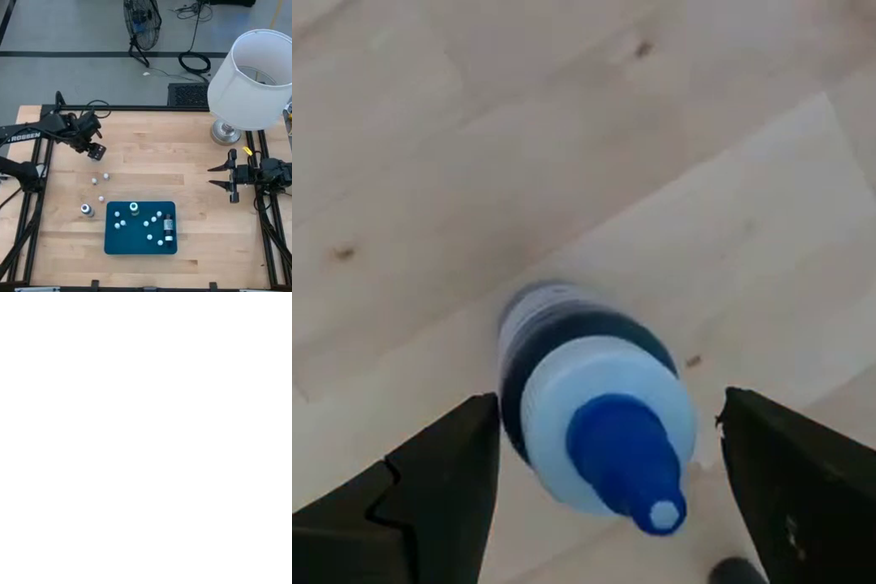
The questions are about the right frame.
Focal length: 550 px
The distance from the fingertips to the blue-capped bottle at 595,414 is 0.025m.
